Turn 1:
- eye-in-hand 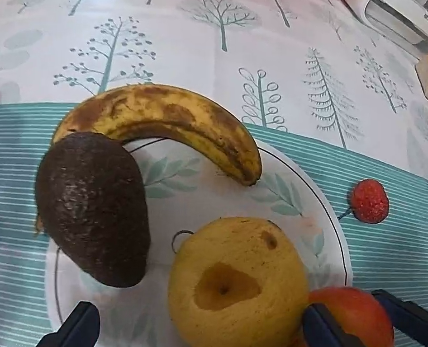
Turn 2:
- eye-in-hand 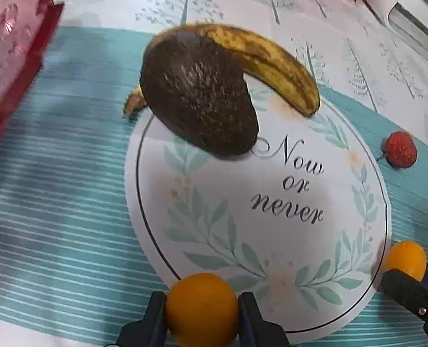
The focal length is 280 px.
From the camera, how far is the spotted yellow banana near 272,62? 7.8 inches
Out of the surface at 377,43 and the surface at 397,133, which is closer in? The surface at 397,133
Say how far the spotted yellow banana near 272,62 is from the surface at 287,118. 1.8 inches
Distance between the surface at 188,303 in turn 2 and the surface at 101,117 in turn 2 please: 4.9 inches
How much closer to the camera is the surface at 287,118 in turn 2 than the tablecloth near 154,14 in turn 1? 2.1 inches
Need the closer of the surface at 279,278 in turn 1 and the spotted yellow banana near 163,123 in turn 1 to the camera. The surface at 279,278 in turn 1
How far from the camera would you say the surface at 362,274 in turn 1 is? 7.2 inches
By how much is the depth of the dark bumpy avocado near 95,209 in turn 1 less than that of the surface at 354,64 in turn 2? 7.2 inches
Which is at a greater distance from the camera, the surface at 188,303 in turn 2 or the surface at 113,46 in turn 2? The surface at 113,46 in turn 2
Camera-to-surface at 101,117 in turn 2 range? 6.5 inches
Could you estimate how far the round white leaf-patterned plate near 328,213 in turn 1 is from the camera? 7.8 inches
